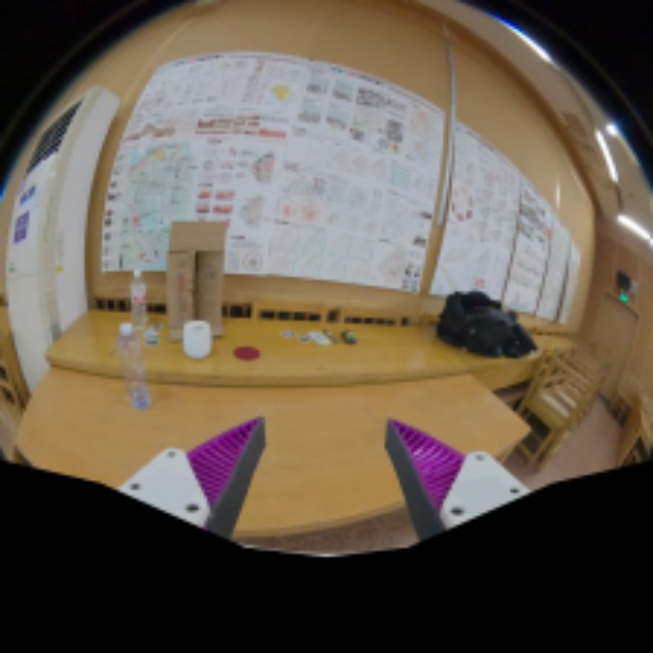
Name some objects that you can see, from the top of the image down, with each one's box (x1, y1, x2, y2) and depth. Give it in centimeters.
- white paper poster: [102, 52, 443, 292]; 96.9 cm
- white paper poster: [431, 122, 519, 300]; 122.2 cm
- white paper poster: [501, 178, 554, 315]; 162.2 cm
- brown cardboard box: [166, 222, 227, 341]; 82.8 cm
- clear plastic bottle: [131, 268, 146, 329]; 73.8 cm
- black bag: [437, 292, 536, 359]; 110.0 cm
- wooden chair: [254, 297, 329, 324]; 116.9 cm
- white cylindrical container: [184, 321, 213, 359]; 69.0 cm
- clear plastic bottle: [117, 324, 152, 408]; 44.8 cm
- dark red round coaster: [233, 347, 259, 361]; 81.7 cm

